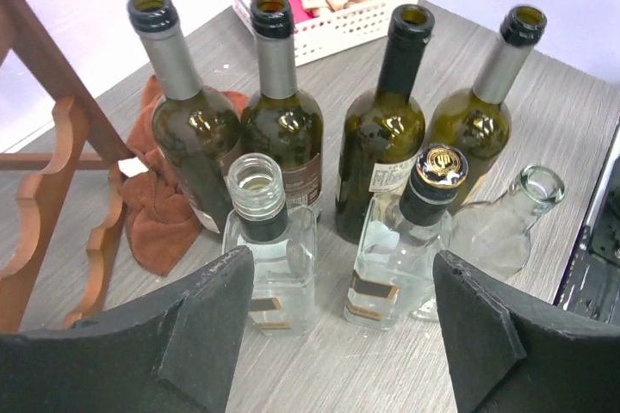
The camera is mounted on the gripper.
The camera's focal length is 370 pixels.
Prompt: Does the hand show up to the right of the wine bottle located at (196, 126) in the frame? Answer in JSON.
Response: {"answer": true}

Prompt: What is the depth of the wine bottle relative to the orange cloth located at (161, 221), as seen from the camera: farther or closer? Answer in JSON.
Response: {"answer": "closer"}

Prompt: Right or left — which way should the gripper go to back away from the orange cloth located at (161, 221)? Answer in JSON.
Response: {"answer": "right"}

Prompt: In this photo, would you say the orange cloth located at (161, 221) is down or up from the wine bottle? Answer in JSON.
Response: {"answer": "down"}

